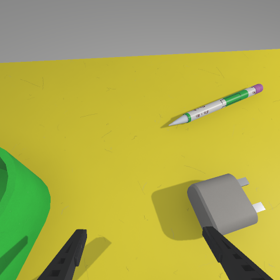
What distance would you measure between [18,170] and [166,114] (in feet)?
0.505

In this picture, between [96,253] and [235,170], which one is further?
[235,170]

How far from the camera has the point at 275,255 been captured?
0.468 feet

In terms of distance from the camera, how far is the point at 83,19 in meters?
1.784

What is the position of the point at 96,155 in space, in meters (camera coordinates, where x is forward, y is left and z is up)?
(0.175, 0.043, -0.016)

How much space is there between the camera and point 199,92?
0.231m

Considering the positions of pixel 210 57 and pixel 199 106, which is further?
pixel 210 57

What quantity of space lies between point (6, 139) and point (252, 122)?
26.5cm

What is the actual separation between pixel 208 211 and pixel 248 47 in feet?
6.633

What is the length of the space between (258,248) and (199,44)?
1869mm

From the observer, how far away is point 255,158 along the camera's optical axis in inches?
7.37

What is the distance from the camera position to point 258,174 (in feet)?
0.585

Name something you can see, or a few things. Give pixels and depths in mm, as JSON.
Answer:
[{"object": "plug", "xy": [223, 203], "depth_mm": 136}, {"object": "pen", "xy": [218, 104], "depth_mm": 208}]

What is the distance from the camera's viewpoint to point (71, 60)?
0.247 m

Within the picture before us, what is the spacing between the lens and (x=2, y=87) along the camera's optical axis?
212mm

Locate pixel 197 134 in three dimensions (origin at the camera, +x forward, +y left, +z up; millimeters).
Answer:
(198, -61, 6)

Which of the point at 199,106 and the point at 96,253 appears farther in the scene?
the point at 199,106

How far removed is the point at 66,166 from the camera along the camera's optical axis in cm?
16.7
